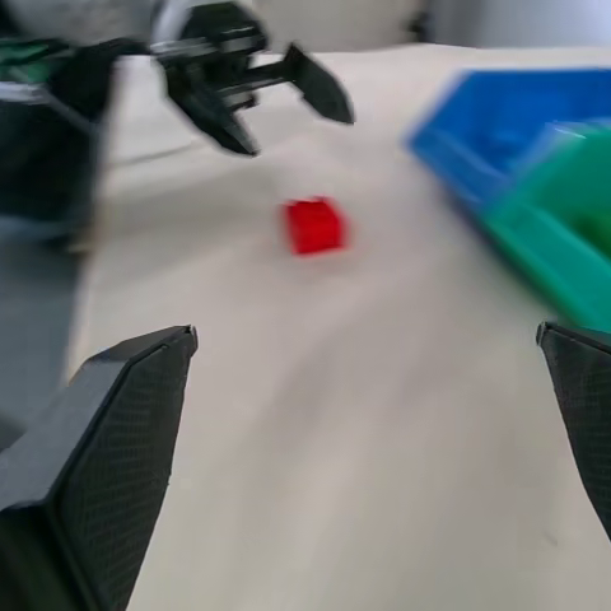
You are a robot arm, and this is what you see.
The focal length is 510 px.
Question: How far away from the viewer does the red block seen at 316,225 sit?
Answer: 288mm

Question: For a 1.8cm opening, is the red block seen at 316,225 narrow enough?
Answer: No

